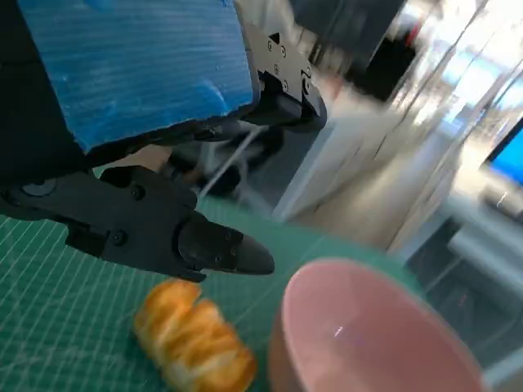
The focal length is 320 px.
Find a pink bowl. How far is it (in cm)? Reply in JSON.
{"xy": [368, 331], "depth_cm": 33.1}
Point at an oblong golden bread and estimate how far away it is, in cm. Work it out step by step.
Location: (194, 343)
Edge pixels: (160, 369), (225, 319)
Apparent size = √((225 − 160)² + (369 − 319)²) = 82 px
Actual size ≈ 6.2 cm
Depth = focal length × actual size / apparent size = 320 × 6.2 / 82 = 24.2 cm
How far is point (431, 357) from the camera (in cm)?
29.9
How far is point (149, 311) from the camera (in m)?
0.26
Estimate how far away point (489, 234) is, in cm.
90.1
